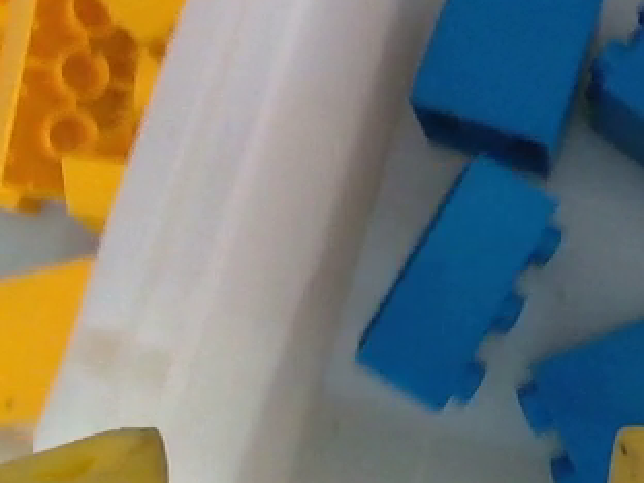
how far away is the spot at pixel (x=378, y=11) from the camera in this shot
about 16 cm
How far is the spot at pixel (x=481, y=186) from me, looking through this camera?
about 16 cm
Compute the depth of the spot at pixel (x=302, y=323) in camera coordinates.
about 17 cm
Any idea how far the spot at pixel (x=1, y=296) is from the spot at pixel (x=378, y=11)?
about 10 cm
